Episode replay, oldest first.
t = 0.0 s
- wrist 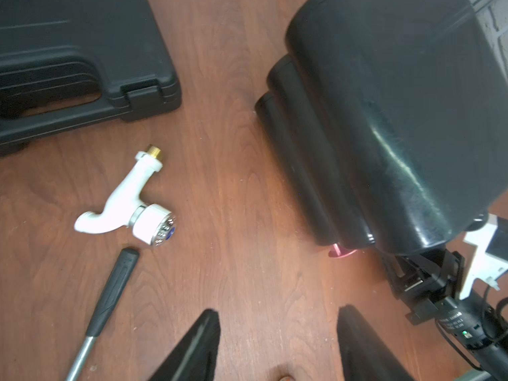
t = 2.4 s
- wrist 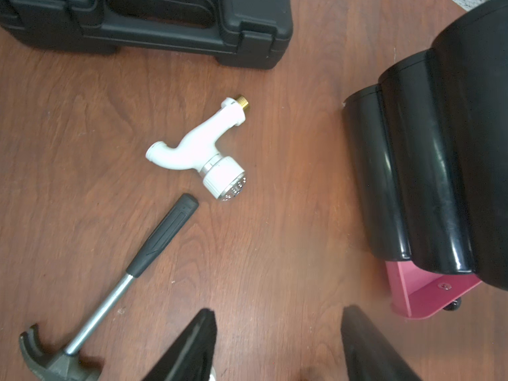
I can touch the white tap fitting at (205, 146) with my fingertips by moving 7.2 centimeters to the left, 2.3 centimeters up and 14.4 centimeters forward.
